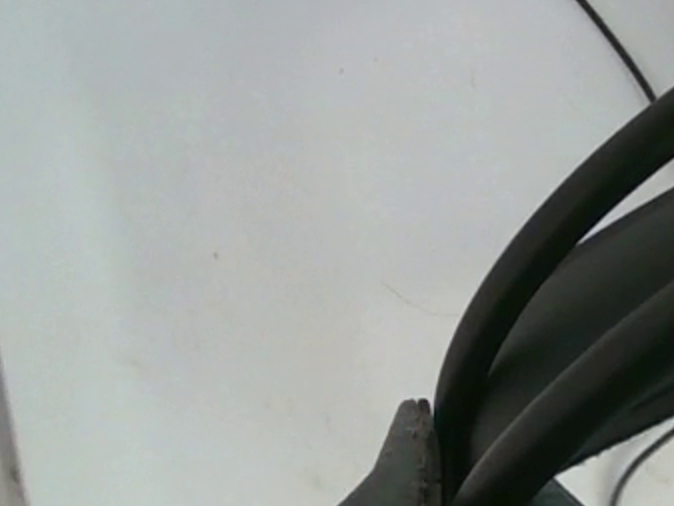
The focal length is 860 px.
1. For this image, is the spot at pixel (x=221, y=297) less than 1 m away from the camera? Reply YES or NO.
YES
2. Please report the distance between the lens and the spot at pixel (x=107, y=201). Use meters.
The distance from the camera to the spot at pixel (x=107, y=201) is 0.498 m.
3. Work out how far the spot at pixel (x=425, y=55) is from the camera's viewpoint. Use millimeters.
Relative to the camera, the spot at pixel (x=425, y=55) sits at a depth of 437 mm.
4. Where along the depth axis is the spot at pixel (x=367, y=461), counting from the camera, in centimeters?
The spot at pixel (x=367, y=461) sits 42.9 cm from the camera.
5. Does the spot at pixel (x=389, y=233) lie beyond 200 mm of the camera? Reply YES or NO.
YES
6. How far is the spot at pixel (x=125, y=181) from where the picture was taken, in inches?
The spot at pixel (x=125, y=181) sits 19.5 in from the camera.
